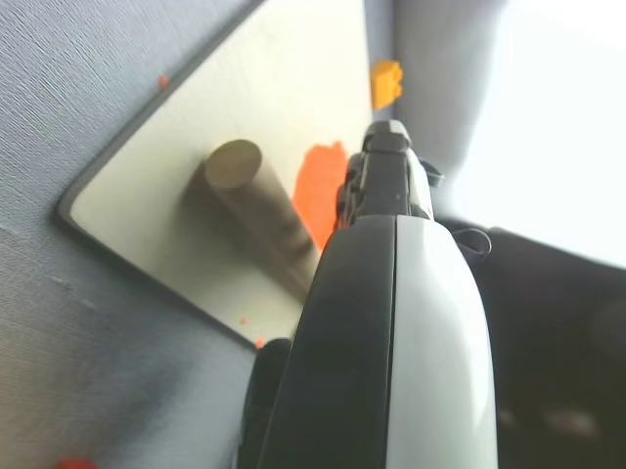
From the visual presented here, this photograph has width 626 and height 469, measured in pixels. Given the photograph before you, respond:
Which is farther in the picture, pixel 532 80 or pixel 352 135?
pixel 532 80

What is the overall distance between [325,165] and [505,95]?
0.755 feet

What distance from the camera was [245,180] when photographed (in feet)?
0.399

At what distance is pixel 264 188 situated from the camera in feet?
0.414

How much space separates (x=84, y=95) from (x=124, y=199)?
34mm

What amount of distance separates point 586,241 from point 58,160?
1.927 ft

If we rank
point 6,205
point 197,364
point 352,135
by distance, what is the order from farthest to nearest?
point 352,135 > point 197,364 > point 6,205

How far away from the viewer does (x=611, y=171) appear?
0.359 metres

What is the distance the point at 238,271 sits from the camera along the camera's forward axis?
180mm

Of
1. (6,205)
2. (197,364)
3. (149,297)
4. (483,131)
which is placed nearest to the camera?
(6,205)

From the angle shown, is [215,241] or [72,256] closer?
[72,256]

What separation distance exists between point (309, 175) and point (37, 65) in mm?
156

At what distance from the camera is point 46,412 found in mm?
109

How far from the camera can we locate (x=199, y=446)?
0.676 feet

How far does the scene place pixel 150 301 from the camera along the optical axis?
0.138 meters

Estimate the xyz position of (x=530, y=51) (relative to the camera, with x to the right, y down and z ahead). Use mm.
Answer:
(181, -183, 289)

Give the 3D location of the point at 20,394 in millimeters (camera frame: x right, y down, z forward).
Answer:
(-105, 49, 99)

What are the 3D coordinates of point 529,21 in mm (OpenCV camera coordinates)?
(169, -199, 269)

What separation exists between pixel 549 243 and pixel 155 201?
0.556m

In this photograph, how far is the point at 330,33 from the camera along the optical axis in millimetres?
195

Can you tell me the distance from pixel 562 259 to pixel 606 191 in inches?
6.49

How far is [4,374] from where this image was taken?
93 mm

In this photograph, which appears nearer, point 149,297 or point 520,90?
point 149,297
